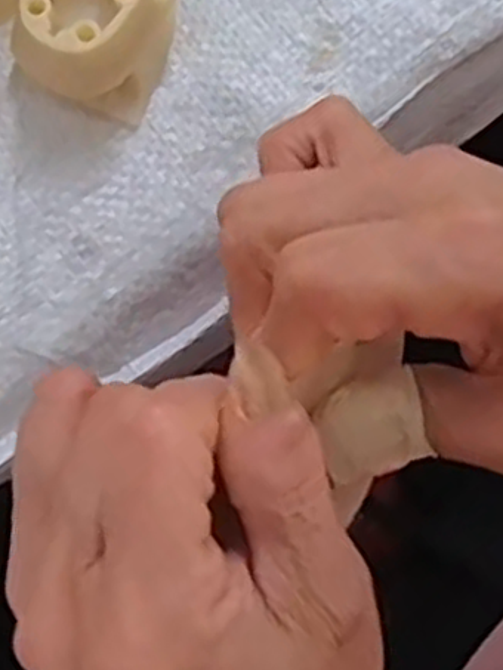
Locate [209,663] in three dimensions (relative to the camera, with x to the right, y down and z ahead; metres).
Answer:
(-0.008, 0.057, 0.175)

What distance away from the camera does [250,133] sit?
0.282 metres

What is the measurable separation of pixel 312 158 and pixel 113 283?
2.78 inches

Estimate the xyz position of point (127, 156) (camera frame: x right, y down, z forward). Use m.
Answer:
(-0.036, -0.053, 0.278)

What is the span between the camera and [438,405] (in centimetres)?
20.7

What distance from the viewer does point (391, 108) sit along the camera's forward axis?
0.958 feet

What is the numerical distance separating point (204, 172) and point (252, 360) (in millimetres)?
113

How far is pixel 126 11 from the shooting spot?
25.1cm

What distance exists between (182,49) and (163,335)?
0.086 m

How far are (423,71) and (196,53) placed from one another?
0.070 m

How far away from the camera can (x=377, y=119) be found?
11.47 inches

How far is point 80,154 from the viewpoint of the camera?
0.276 m

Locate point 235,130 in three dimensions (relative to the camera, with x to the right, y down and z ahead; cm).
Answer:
(-0.5, -6.1, 28.1)

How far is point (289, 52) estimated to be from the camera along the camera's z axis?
28.6 centimetres

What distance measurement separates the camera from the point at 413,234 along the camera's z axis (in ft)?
0.597

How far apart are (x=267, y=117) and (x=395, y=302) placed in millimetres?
119

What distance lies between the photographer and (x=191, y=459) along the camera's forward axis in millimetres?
175
